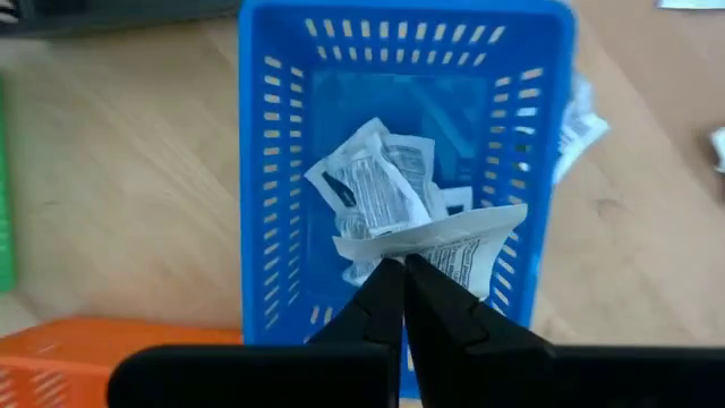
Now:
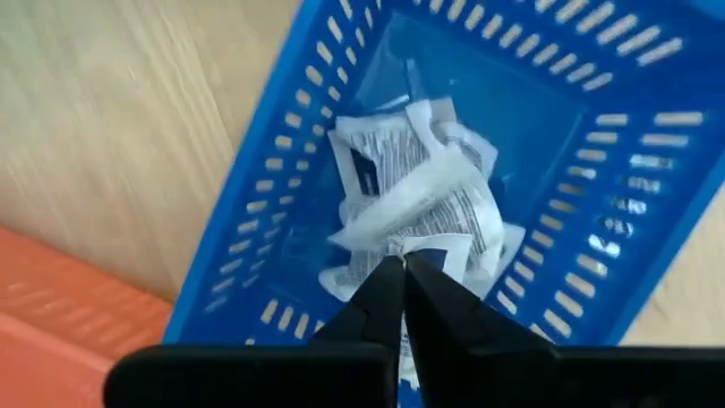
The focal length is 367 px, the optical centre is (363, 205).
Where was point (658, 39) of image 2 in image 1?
[489, 29]
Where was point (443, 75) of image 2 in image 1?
[369, 100]
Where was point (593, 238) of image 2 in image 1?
[512, 179]
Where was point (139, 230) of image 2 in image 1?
[209, 292]
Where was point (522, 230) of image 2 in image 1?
[470, 189]
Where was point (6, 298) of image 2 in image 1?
hidden
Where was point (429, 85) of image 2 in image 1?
[363, 114]
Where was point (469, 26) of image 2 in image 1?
[368, 60]
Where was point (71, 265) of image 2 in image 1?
[176, 332]
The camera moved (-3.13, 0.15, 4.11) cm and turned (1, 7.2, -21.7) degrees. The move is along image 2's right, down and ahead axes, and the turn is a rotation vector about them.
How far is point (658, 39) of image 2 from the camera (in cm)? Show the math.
Same point in image 1: (489, 29)
Lens distortion: small
Corrected for the turn = (489, 29) rotated by (-1, -7.2, 21.7) degrees = (491, 92)
Disparity in x = 491 - 658 = -167 px
Pixels from centre = 491 - 363 = 128 px
Depth = (focal length · move right - pixels from centre · move ahead) / disparity = (367 · (-3.13) - 128 · 4.11) / (-167) = (-1148.71 - 526.08) / (-167) = -1674.79 / (-167) = 10.0 cm
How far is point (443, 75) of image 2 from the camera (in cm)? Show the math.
Same point in image 1: (369, 100)
Lens distortion: small
Corrected for the turn = (369, 100) rotated by (-1, -7.2, 21.7) degrees = (361, 108)
Disparity in x = 361 - 443 = -82 px
Pixels from centre = 361 - 363 = -2 px
Depth = (focal length · move right - pixels from centre · move ahead) / disparity = (367 · (-3.13) - (-2) · 4.11) / (-82) = (-1148.71 - (-8.22)) / (-82) = -1140.49 / (-82) = 13.9 cm
